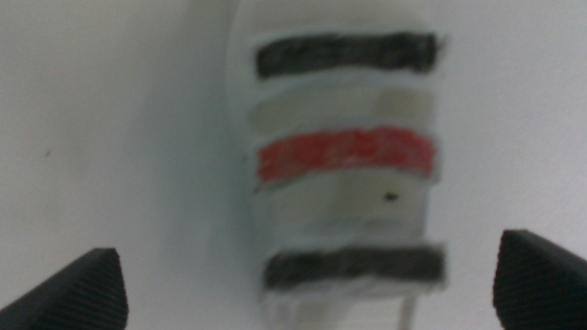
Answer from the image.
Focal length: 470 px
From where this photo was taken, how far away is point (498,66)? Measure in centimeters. 14.1 cm
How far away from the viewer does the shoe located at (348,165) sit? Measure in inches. 4.0 in
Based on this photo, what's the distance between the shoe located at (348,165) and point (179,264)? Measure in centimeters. 8.2 cm
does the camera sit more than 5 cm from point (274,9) yes
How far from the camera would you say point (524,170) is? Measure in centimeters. 15.2 cm
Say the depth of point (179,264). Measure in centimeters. 15.8 cm
